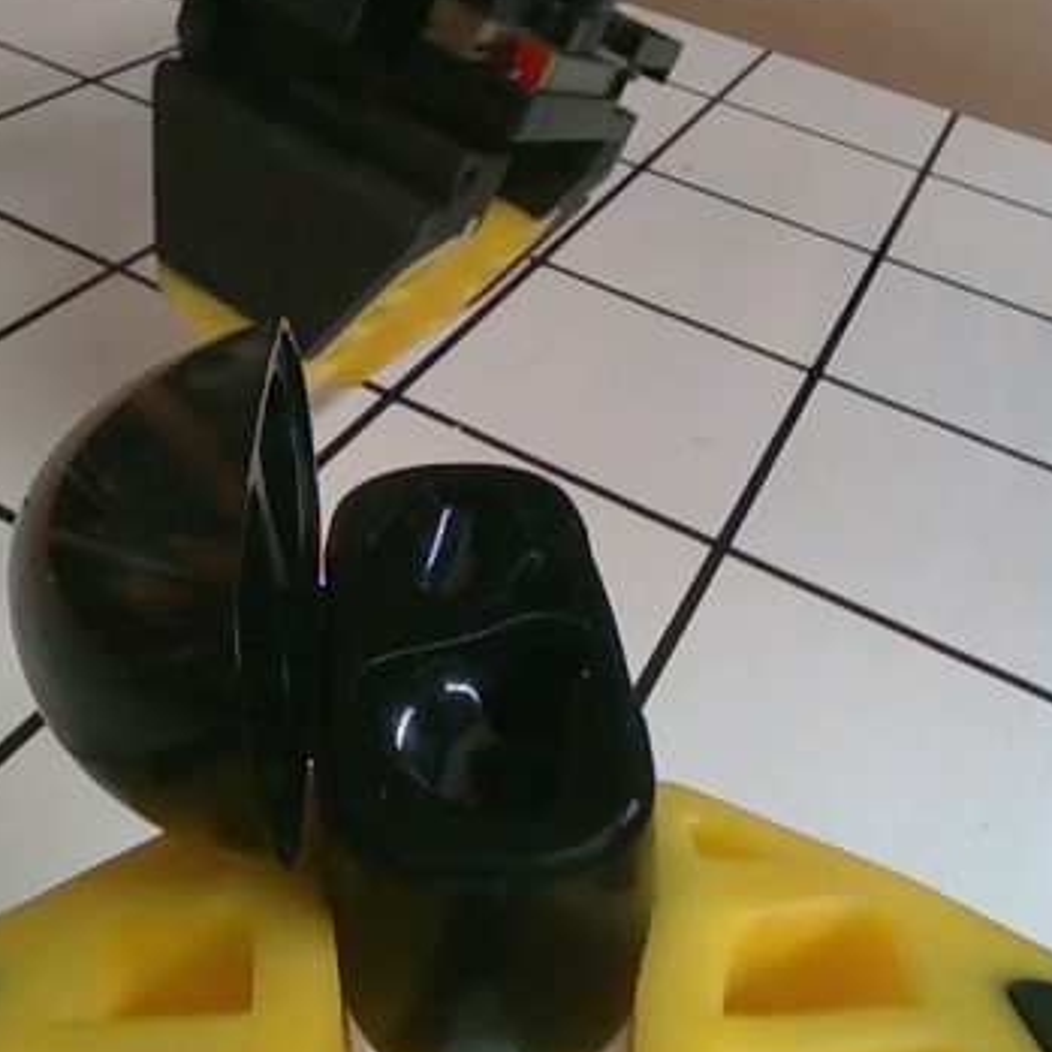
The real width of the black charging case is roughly 4.6 cm.
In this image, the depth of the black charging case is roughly 7.7 cm.
